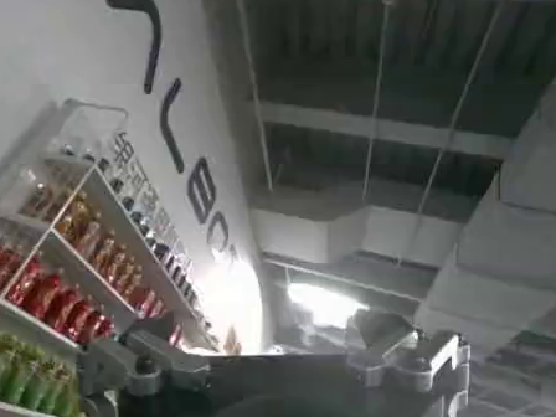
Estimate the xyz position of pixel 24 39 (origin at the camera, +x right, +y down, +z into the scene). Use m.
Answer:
(-1.110, -0.740, 1.726)

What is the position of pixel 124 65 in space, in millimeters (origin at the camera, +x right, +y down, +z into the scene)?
(-939, -873, 2465)

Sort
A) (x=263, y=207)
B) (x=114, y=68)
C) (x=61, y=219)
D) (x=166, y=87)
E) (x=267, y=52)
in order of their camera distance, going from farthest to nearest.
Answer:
(x=263, y=207) → (x=267, y=52) → (x=166, y=87) → (x=114, y=68) → (x=61, y=219)

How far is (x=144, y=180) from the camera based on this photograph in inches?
116.77

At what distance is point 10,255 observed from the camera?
1.604 metres

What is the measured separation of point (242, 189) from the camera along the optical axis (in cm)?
535.9

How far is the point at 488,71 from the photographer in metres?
3.753

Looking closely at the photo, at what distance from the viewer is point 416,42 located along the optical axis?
3.849 meters

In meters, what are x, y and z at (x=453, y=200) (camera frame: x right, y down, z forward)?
(1.947, -0.086, 4.736)

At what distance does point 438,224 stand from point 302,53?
2.415 meters

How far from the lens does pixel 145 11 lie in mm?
2552

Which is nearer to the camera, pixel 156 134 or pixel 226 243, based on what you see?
pixel 156 134

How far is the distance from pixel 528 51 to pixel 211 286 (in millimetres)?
3870

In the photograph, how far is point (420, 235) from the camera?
5.044 meters

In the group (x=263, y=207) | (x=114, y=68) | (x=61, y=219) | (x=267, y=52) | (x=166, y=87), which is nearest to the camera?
(x=61, y=219)

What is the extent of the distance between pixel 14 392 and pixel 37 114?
124.0cm

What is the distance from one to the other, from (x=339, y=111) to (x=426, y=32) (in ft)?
3.201

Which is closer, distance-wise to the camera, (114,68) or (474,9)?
(114,68)

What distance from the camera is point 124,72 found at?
2.479 m

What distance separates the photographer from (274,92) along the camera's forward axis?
4362mm

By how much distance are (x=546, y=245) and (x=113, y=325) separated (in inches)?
120.64

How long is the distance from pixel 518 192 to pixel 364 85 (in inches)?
74.34

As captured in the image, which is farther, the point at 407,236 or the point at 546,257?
the point at 407,236
